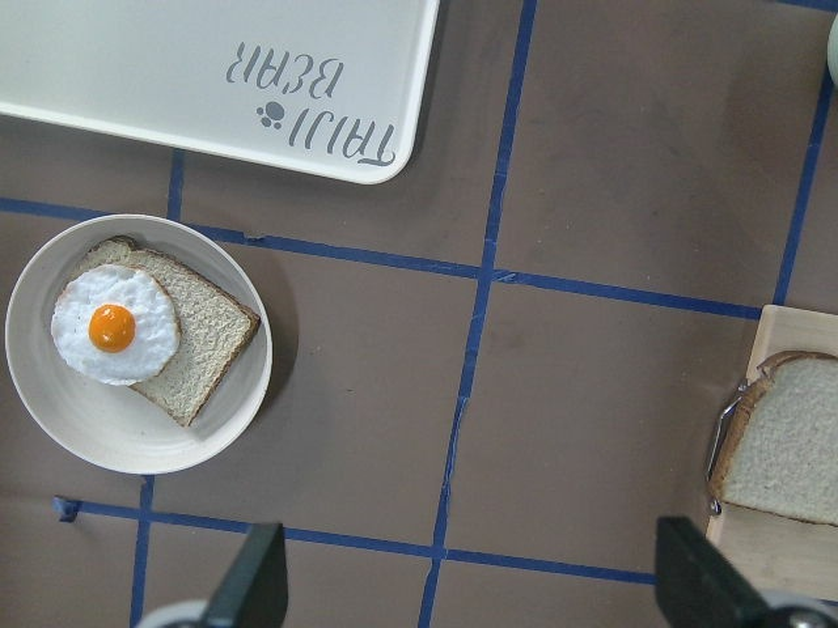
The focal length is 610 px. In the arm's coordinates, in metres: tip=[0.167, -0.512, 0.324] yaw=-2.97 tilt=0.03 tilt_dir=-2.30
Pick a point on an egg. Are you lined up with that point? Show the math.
Egg: pixel (114, 327)
Where the gripper would land: (427, 349)
Error right in the picture ≈ -0.229 m
Error up in the picture ≈ 0.026 m
Picture right, in the arm's axes = (cos(yaw), sin(yaw)) = (cos(-2.97), sin(-2.97)) = (-0.985, -0.171)
Picture up, in the arm's axes = (-sin(yaw), cos(yaw)) = (0.171, -0.985)
Move = error right * picture right + error up * picture up = -0.229 * (-0.985, -0.171) + 0.026 * (0.171, -0.985) = (0.230, 0.014) m
Target = tip + move = (0.167, -0.512) + (0.230, 0.014) = (0.397, -0.498) m
Length of the move = sqrt(0.230^2 + 0.014^2) = 0.230 m
Lined up (within 0.02 m)? 0.230 >= 0.02, so no
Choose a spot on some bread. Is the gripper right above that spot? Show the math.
Bread: pixel (778, 457)
Where the gripper would land: (427, 349)
Error right in the picture ≈ 0.278 m
Error up in the picture ≈ -0.091 m
Picture right, in the arm's axes = (cos(yaw), sin(yaw)) = (cos(-2.97), sin(-2.97)) = (-0.985, -0.171)
Picture up, in the arm's axes = (-sin(yaw), cos(yaw)) = (0.171, -0.985)
Move = error right * picture right + error up * picture up = 0.278 * (-0.985, -0.171) + (-0.091) * (0.171, -0.985) = (-0.289, 0.042) m
Target = tip + move = (0.167, -0.512) + (-0.289, 0.042) = (-0.122, -0.470) m
Length of the move = sqrt((-0.289)^2 + 0.042^2) = 0.292 m
Lined up (within 0.02 m)? 0.292 >= 0.02, so no
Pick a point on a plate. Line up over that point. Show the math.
Plate: pixel (106, 424)
Where the gripper would land: (427, 349)
Error right in the picture ≈ -0.257 m
Error up in the picture ≈ -0.055 m
Picture right, in the arm's axes = (cos(yaw), sin(yaw)) = (cos(-2.97), sin(-2.97)) = (-0.985, -0.171)
Picture up, in the arm's axes = (-sin(yaw), cos(yaw)) = (0.171, -0.985)
Move = error right * picture right + error up * picture up = -0.257 * (-0.985, -0.171) + (-0.055) * (0.171, -0.985) = (0.244, 0.098) m
Target = tip + move = (0.167, -0.512) + (0.244, 0.098) = (0.411, -0.414) m
Length of the move = sqrt(0.244^2 + 0.098^2) = 0.263 m
Lined up already (within 0.02 m)? 0.263 >= 0.02, so no
